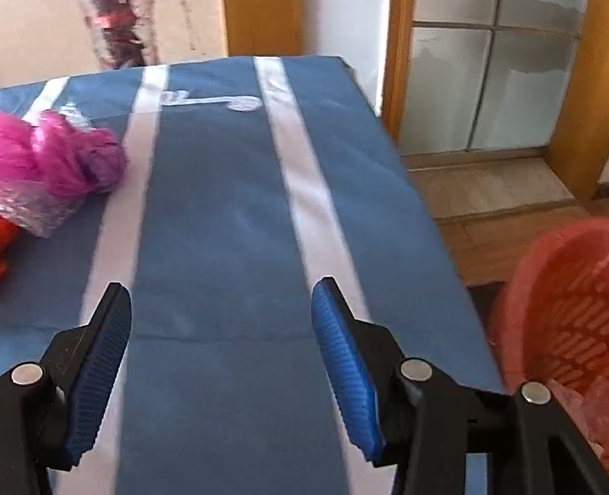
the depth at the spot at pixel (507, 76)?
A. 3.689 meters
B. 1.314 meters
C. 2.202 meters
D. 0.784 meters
B
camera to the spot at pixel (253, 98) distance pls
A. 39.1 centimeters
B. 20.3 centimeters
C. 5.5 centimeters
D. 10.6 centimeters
A
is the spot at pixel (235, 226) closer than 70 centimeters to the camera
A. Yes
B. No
A
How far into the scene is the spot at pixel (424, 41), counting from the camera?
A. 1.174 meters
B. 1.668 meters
A
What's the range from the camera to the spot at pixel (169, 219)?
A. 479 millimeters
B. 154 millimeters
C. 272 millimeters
C
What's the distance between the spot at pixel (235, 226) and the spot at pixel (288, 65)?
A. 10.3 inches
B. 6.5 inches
A
